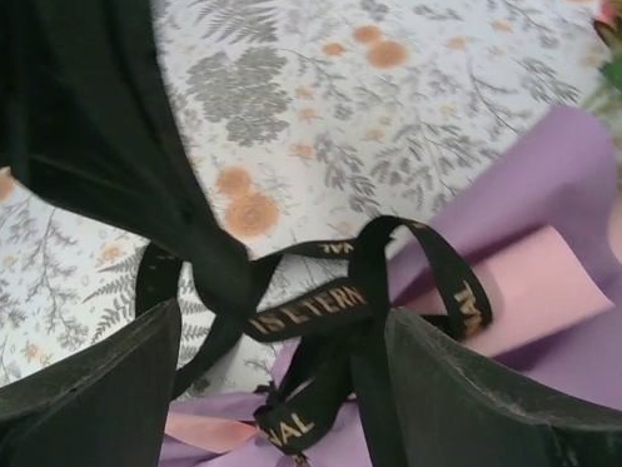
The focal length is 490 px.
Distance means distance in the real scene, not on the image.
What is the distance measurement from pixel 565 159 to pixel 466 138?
0.12 m

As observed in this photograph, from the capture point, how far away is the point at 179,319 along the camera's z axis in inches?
5.87

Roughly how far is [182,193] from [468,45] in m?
0.40

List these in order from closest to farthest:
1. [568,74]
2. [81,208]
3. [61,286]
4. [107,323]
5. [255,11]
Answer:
[81,208] < [107,323] < [61,286] < [568,74] < [255,11]

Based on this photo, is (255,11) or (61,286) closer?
(61,286)

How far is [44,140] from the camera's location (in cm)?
17.8

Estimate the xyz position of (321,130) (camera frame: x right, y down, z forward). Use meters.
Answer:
(0.009, -0.092, 0.450)

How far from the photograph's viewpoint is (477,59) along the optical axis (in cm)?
47.4

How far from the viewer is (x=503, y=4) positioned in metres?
0.52

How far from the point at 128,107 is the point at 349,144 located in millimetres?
285

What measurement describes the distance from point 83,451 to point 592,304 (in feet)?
0.75

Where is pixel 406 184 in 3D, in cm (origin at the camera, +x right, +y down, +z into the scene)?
(7.6, -3.9, 40.3)

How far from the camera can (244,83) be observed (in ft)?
1.65

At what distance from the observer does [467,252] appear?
0.29m

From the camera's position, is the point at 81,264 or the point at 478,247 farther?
the point at 81,264

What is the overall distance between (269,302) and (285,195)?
9.8 centimetres

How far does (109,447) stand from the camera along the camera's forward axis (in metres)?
0.09

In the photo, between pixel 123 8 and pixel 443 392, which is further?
pixel 123 8

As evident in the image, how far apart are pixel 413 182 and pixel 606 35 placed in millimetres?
220

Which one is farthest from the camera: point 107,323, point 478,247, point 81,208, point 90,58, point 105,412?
point 107,323

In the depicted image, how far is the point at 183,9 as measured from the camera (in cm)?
59.6

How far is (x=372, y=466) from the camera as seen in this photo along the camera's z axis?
0.25 metres

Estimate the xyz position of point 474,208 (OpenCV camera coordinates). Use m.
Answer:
(0.098, -0.015, 0.301)
